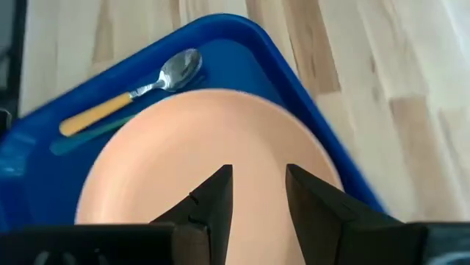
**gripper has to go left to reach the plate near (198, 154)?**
Yes

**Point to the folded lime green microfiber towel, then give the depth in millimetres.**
There isn't a folded lime green microfiber towel in this view.

